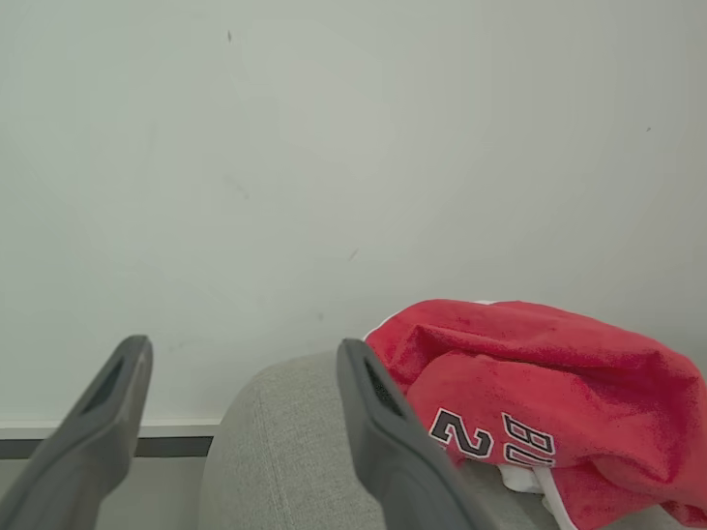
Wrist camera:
What is the depth value of pixel (160, 153)? -> Its depth is about 53.5 cm.
How far into the scene is pixel (375, 395), counting from the camera? -> Its depth is about 9.3 cm.
From the camera, how far is pixel (7, 227)? -> Close to 50.4 cm.
Find the distance between pixel (7, 227) and pixel (375, 395). -> Around 59.0 cm.
Give me the direct distance from pixel (545, 197) to pixel (242, 194). -> Looks like 40.7 cm.
how far away is pixel (434, 58) from the camera in this shot -> Estimated at 59.7 cm.
Straight-line distance, pixel (434, 58) to pixel (6, 442)? -> 77.3 cm
So which is further, pixel (545, 197) or pixel (242, 194)? -> It's pixel (545, 197).
